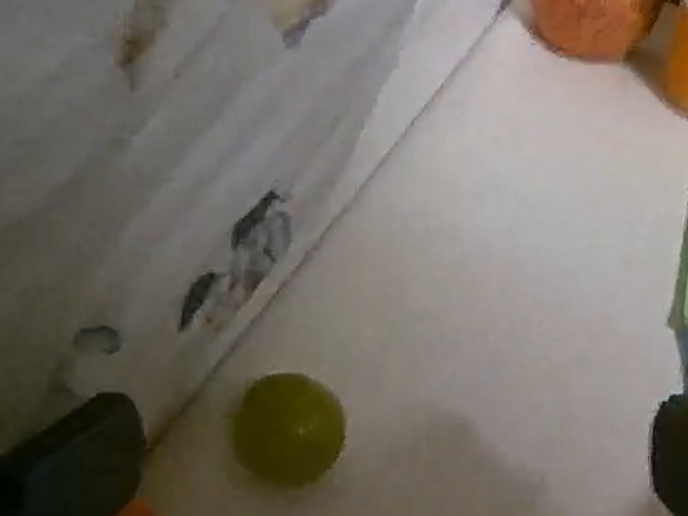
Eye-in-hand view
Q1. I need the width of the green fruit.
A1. around 2.7 cm

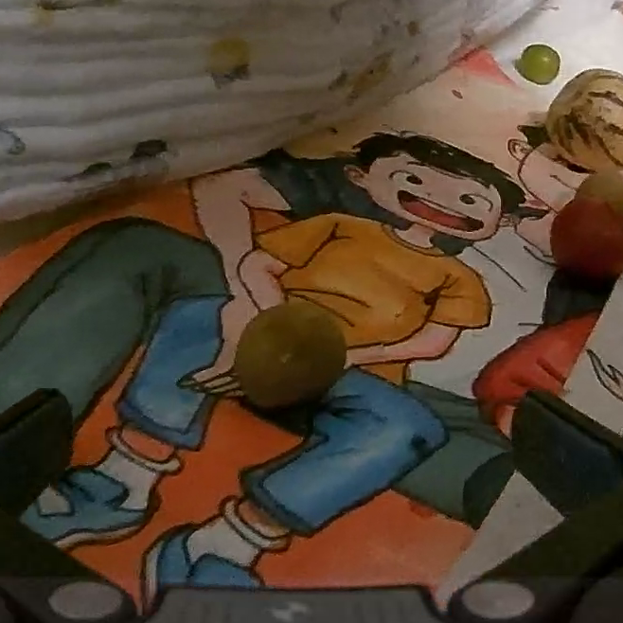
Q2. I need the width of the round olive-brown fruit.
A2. around 3.1 cm

